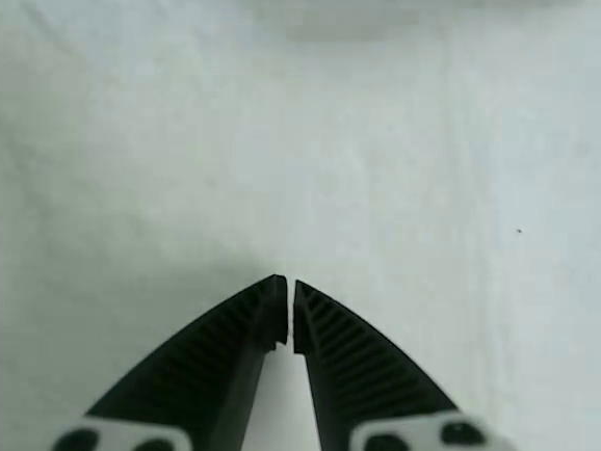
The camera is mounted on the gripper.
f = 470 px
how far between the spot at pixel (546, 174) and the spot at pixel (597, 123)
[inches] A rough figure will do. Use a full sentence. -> As the crow flies, the spot at pixel (546, 174) to the spot at pixel (597, 123) is 1 in.
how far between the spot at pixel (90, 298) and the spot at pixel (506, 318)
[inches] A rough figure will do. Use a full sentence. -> As the crow flies, the spot at pixel (90, 298) to the spot at pixel (506, 318) is 5 in.
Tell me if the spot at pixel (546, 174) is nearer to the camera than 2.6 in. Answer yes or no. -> No.
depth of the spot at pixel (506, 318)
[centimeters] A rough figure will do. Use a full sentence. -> The estimated depth of the spot at pixel (506, 318) from the camera is 14 cm.
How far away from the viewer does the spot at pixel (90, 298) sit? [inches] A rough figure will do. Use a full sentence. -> Looking through the camera, the spot at pixel (90, 298) is about 5 in away.
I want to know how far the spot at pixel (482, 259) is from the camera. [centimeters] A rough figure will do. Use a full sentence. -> From the viewpoint of this photo, the spot at pixel (482, 259) is 14 cm away.
